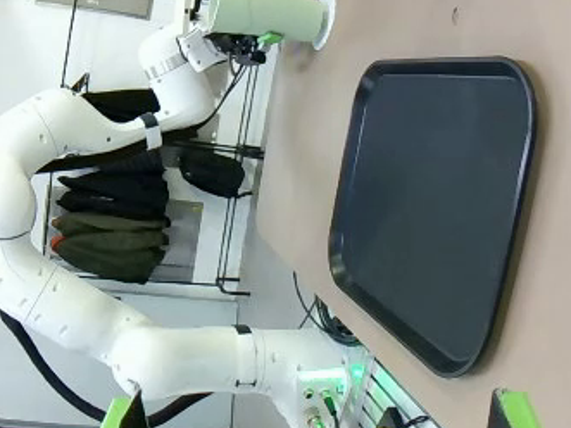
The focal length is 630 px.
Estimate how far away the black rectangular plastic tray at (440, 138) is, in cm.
57.8
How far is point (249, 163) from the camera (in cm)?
444.7
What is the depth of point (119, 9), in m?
3.94
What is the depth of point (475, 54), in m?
0.52
